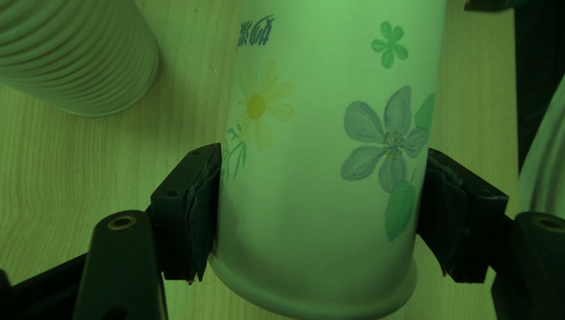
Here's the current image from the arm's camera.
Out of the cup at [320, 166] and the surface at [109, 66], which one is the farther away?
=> surface at [109, 66]
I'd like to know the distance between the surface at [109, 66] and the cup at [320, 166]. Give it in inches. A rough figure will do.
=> 5
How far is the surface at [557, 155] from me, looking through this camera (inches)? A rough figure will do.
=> 8
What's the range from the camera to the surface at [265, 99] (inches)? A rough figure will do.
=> 2
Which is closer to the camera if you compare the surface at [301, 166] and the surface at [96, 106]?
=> surface at [301, 166]
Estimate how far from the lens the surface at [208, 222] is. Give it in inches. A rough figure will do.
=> 3
